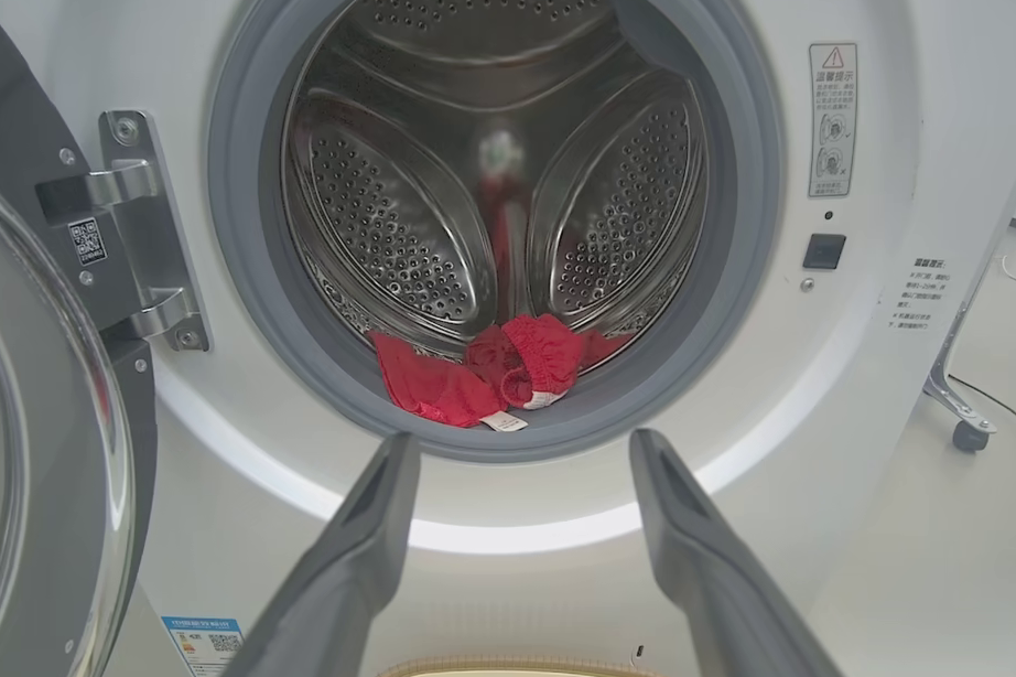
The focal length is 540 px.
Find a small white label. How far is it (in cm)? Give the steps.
Location: (918, 298)
Opposite edges: (905, 330), (930, 258)
Span in the image = √((930 − 905)² + (330 − 258)²) = 76 px
True span ≈ 4.6 cm
Distance from the camera = focal length × true span ÷ span in the image = 540 × 4.6 ÷ 76 = 32.7 cm
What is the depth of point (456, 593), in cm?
46.7
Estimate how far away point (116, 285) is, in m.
0.275
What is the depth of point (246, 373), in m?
0.358
